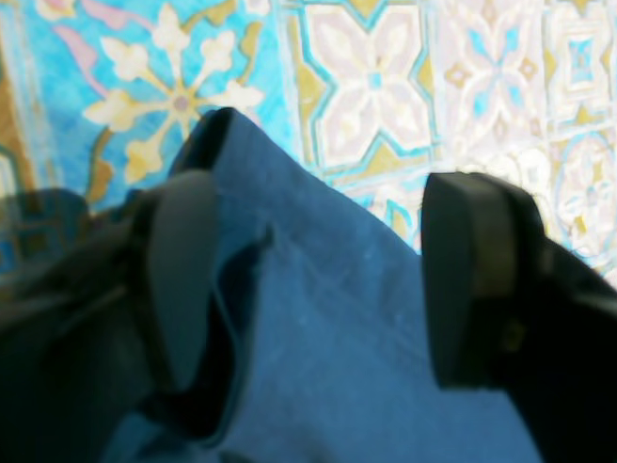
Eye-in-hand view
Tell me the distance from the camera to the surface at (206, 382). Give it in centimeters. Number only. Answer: 16.9
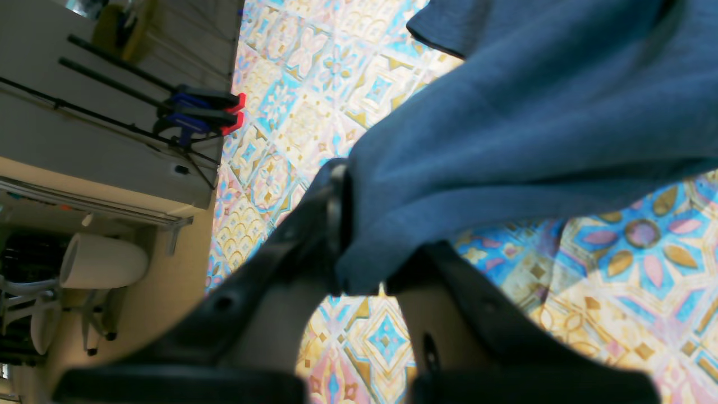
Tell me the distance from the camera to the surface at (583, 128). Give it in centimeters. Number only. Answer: 12.3
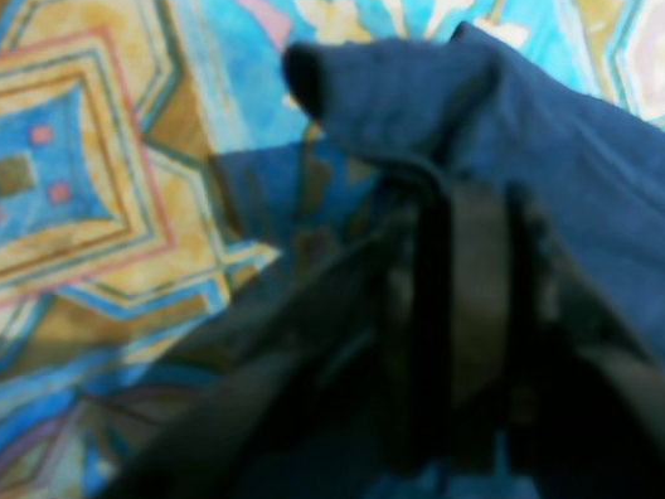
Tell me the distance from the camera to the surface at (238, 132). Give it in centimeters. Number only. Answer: 16.3
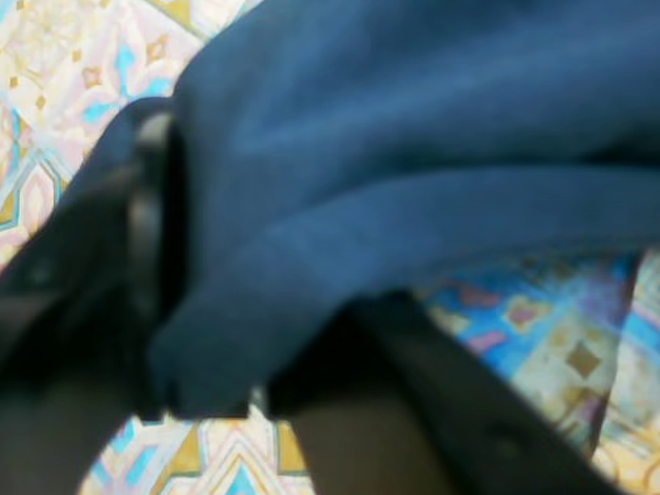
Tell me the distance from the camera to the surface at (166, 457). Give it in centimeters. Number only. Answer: 29.2
